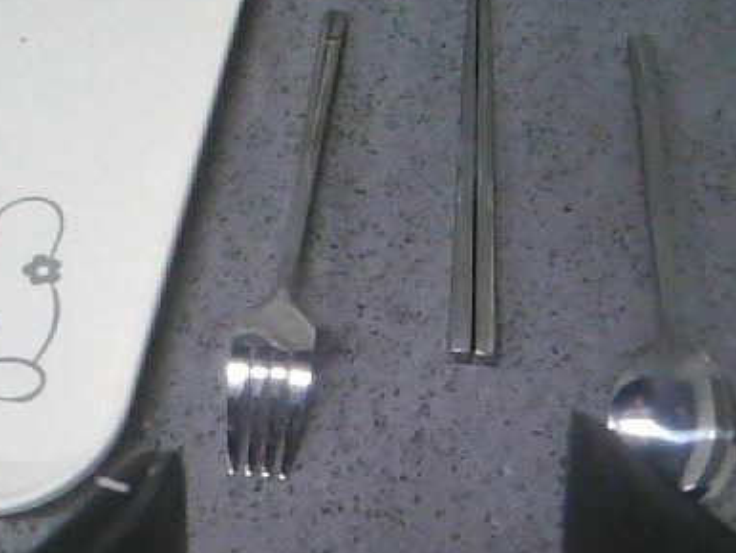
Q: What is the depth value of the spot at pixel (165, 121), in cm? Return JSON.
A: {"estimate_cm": 33.2}
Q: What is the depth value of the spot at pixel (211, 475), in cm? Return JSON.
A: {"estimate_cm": 26.5}
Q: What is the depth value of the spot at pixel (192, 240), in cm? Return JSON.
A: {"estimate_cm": 30.6}
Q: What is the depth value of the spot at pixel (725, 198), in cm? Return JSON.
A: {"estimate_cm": 32.1}
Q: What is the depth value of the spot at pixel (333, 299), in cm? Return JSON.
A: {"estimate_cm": 29.6}
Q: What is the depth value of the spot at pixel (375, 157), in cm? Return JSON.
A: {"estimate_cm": 32.7}
